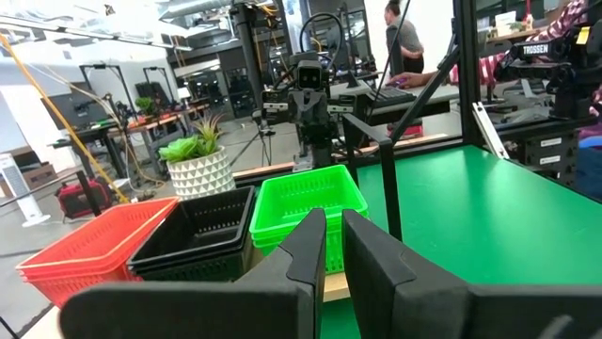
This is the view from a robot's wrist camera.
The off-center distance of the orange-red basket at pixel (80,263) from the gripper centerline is 234 millimeters to the left.
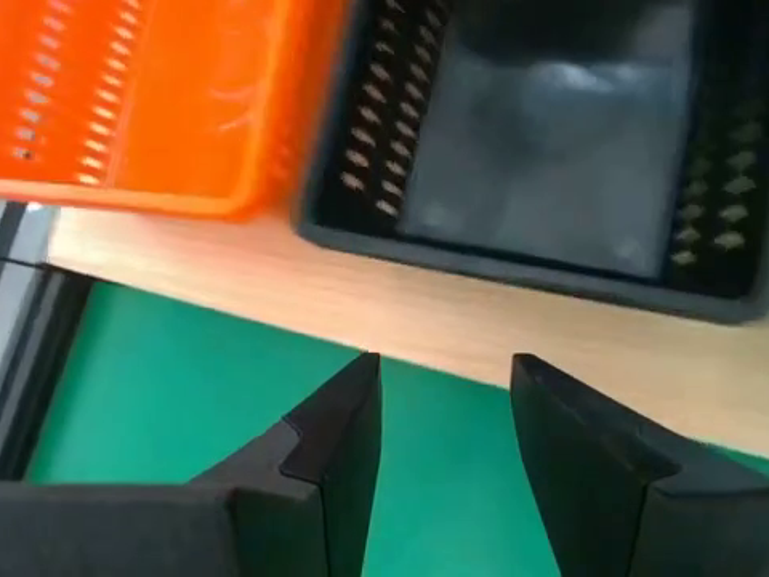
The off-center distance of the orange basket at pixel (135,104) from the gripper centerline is 121 millimeters to the left.
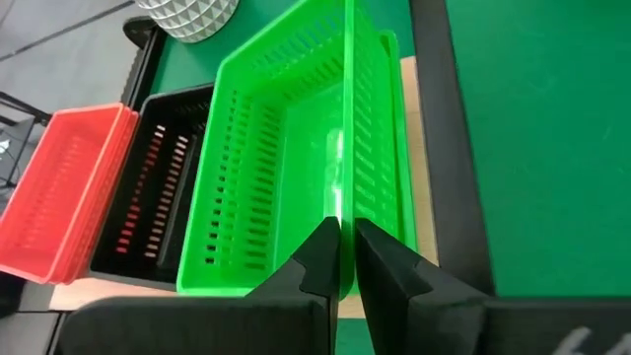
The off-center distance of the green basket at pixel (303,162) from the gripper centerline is 20 millimeters to the left.
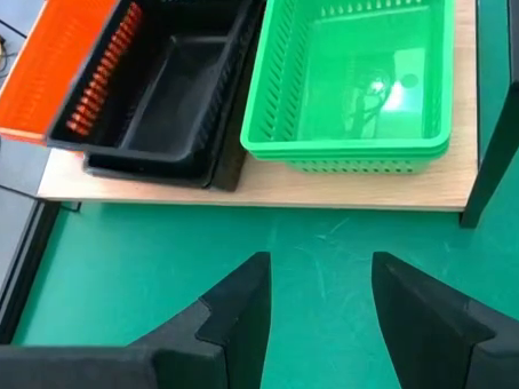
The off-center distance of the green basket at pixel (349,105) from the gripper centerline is 34 millimeters to the right.
